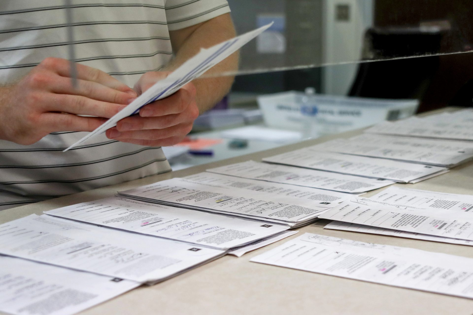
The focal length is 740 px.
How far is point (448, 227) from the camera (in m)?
0.660
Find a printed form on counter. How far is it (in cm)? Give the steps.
Location: (170, 223)
Edge pixels: (47, 211), (287, 228)
Apparent span = √((287 - 47)² + (228 - 211)²) = 241 px
Physical span ≈ 22.0 cm
Depth = focal length · physical span / apparent span = 740 · 22.0 / 241 = 67.6 cm
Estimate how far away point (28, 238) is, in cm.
64.3
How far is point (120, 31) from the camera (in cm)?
83.8
